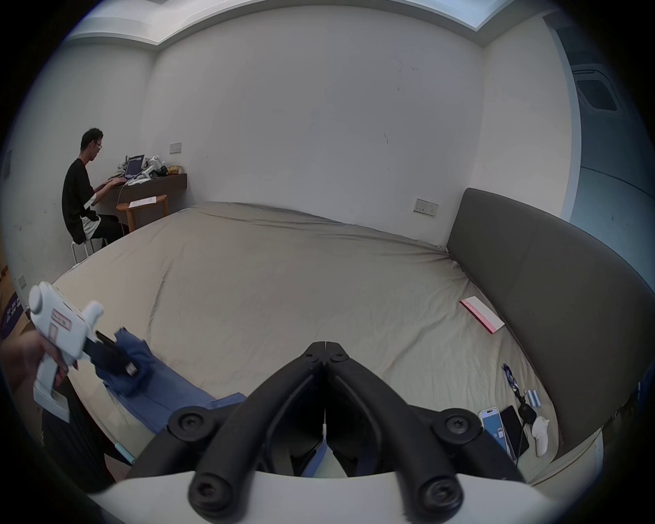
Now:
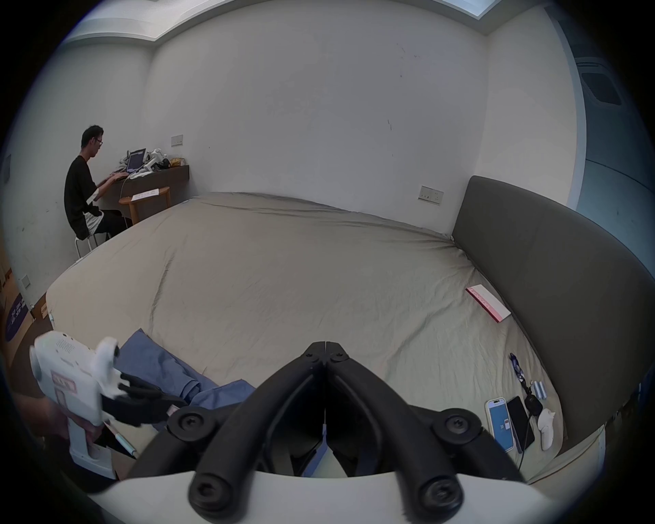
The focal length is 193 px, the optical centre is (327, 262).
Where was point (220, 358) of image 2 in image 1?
[218, 371]
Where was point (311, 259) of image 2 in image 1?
[307, 272]
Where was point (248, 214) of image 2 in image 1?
[244, 226]
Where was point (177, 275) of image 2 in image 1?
[174, 287]
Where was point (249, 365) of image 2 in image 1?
[246, 379]
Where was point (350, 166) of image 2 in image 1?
[346, 179]
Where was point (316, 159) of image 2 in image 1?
[313, 171]
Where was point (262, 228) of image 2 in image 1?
[258, 240]
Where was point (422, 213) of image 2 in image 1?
[417, 226]
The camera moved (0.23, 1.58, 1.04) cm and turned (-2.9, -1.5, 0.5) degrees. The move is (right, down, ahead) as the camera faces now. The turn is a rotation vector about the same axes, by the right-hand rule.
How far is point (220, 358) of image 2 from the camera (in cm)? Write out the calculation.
Match in image 1: (218, 371)
Lens distortion: too large to triangulate
Depth by eye ≈ 33.0 cm
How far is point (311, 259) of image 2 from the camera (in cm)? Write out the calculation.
Match in image 1: (307, 272)
Lens distortion: small
With the camera's turn undone = (307, 272) rotated by (2.9, 1.5, -0.5) degrees = (312, 262)
Shift in y = 262 - 259 = 3 px, too small to triangulate
Depth by eye ≈ 71.8 cm
